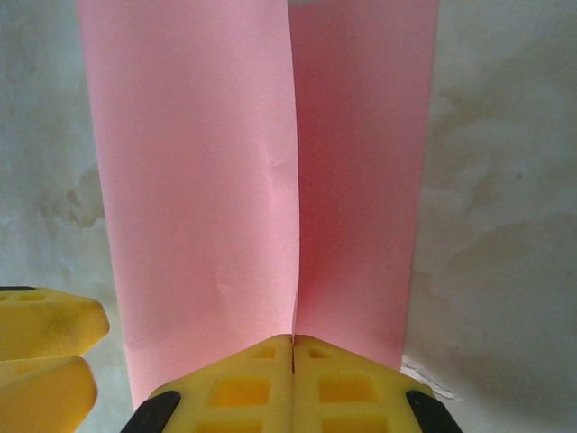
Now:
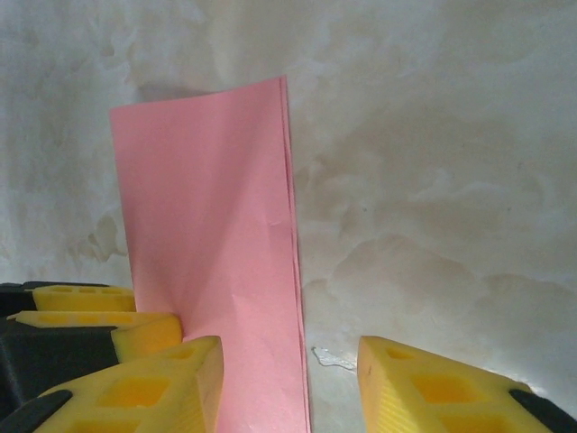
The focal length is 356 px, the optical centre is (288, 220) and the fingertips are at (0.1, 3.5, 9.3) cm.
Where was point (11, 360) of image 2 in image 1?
out of view
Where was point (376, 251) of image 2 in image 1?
[529, 238]
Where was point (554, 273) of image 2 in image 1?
out of view
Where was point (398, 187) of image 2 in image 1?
out of view
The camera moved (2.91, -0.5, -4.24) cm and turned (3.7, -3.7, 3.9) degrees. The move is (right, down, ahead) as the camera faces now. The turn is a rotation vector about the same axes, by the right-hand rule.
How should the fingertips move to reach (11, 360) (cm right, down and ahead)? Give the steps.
Match in image 1: out of view, so can't triangulate
Estimated depth: about 11.5 cm
Right of the camera: about -9.1 cm
Down from the camera: about 4.6 cm
Offset = (right, down, depth) - fingertips = (-9.1, 4.6, 11.5) - (0.1, 3.5, 9.3) = (-9.2, 1.1, 2.2) cm
Would the fingertips close on that exact spot? no
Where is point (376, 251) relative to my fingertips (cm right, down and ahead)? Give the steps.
Match in image 1: (529, 238)
Lens distortion: small
Corrected for the turn = (529, 238) rotated by (-3.7, 3.7, -3.9) degrees = (567, 244)
Shift in x = 567 - 376 = 191 px
Pixels from centre = 567 - 288 = 279 px
Depth = (focal length * move right - pixels from centre * move ahead) / shift = (356 * 2.91 - 279 * (-4.24)) / 191 = (1035.96 - (-1182.96)) / 191 = 2218.92 / 191 = 11.6 cm
Right of the camera = (x - centre x) * depth / focal length = (376 - 288) * 11.6 / 356 = 2.9 cm
Down from the camera = (y - centre y) * depth / focal length = (251 - 220) * 11.6 / 356 = 1.0 cm
Offset = (right, down, depth) - fingertips = (2.9, 1.0, 11.6) - (0.1, 3.5, 9.3) = (2.8, -2.5, 2.3) cm
Would the fingertips close on that exact spot? no
